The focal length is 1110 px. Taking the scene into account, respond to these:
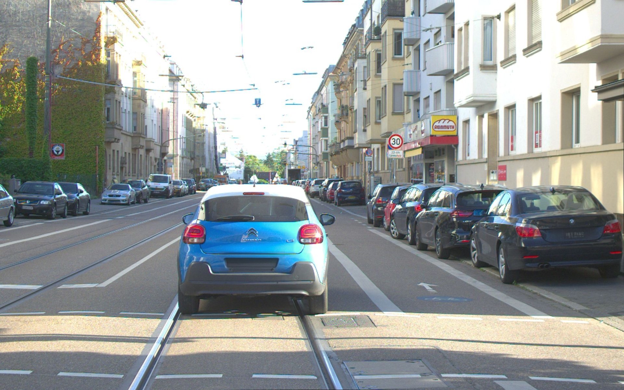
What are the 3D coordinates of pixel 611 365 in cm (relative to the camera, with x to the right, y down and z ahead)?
(262, 151, 970)

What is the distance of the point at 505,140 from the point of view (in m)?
39.0

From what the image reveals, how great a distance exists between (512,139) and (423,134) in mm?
14945

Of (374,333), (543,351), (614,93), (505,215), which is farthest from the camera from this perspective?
(614,93)

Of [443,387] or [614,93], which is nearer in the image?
[443,387]

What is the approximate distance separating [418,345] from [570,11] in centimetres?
1709

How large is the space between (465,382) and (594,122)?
1976 centimetres

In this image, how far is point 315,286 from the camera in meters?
11.7

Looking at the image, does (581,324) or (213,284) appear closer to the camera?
(213,284)

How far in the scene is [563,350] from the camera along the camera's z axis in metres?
10.5

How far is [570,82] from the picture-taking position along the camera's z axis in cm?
2930

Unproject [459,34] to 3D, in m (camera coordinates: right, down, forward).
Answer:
(6.57, -6.83, 48.92)

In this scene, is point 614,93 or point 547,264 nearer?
point 547,264

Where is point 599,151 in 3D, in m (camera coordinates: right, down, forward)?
(6.87, -0.92, 26.41)

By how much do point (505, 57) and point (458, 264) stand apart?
18121 mm

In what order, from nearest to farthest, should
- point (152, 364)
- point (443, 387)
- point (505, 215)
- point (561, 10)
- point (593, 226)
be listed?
point (443, 387) → point (152, 364) → point (593, 226) → point (505, 215) → point (561, 10)

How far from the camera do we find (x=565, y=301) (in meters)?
14.9

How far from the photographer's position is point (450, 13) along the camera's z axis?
49.3 metres

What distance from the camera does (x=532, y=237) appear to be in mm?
16539

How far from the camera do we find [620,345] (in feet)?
35.8

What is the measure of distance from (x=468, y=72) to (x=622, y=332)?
28819 mm

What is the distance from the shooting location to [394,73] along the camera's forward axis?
6643cm

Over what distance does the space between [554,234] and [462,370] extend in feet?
26.1
